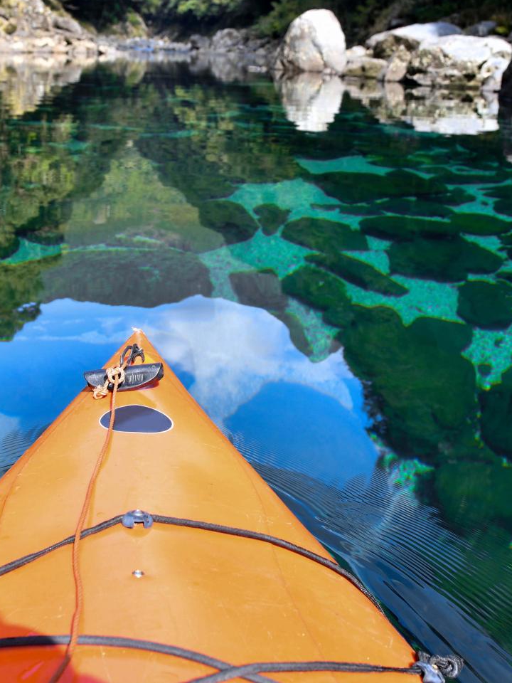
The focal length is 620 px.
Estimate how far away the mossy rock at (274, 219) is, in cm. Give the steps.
Opposite edges: (253, 210), (290, 210)
Real size ≈ 31.2 cm
Apparent size = 290 - 253 = 37 px
Distance from the camera = focal length · real size / apparent size = 620 · 31.2 / 37 = 522.8 cm
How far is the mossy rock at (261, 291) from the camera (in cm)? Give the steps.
Opposite edges: (232, 290), (282, 290)
Real size ≈ 31.2 cm
Apparent size = 282 - 232 = 50 px
Distance from the camera = focal length · real size / apparent size = 620 · 31.2 / 50 = 386.9 cm
